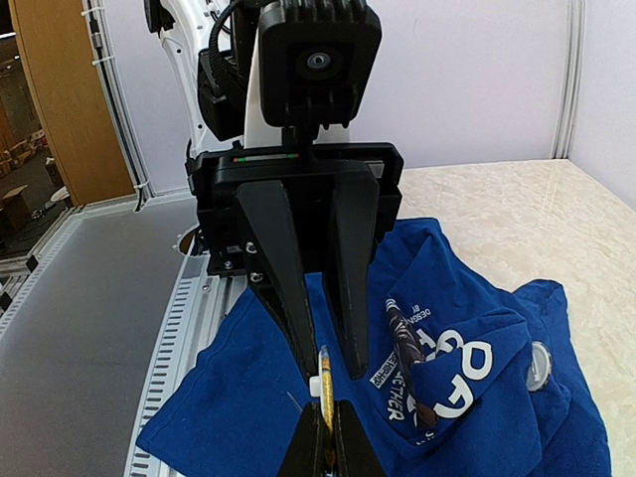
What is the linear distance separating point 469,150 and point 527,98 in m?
0.197

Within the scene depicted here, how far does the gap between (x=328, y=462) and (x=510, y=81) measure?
2.628 ft

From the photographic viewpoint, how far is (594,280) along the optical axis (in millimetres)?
364

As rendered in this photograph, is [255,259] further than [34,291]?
No

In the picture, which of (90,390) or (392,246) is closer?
(90,390)

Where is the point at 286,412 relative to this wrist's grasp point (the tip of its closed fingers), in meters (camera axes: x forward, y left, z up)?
(0.190, 0.032, -0.107)

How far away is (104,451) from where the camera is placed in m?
0.246

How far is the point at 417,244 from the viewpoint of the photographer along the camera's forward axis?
0.450 metres

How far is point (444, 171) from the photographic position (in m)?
0.654

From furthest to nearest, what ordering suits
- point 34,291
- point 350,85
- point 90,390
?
point 34,291
point 90,390
point 350,85

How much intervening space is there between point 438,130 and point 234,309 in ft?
1.836

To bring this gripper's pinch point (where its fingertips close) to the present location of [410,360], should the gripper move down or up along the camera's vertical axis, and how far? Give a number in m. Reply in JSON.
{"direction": "down", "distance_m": 0.029}

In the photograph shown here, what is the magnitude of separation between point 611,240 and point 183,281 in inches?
26.91

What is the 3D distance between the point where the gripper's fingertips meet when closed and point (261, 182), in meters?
0.088

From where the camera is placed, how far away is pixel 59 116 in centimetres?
100.0

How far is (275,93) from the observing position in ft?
0.333

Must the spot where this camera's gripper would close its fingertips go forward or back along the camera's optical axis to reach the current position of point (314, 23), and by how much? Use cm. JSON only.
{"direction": "back", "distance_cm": 1.7}

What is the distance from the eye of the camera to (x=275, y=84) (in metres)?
0.097

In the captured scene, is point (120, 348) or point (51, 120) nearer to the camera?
point (120, 348)

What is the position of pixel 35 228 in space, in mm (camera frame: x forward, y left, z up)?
(2312, 2583, 97)

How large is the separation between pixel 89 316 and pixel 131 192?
957 millimetres

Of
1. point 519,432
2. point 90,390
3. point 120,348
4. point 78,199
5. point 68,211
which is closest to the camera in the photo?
point 519,432

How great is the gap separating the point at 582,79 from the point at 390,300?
741mm

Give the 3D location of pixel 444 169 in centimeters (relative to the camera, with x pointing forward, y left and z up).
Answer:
(66.4, -25.8, 14.4)

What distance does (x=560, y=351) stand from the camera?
0.926ft

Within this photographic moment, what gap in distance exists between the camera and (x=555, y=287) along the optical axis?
33.5 centimetres

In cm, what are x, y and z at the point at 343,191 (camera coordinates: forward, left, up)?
(13.5, -0.9, 1.9)
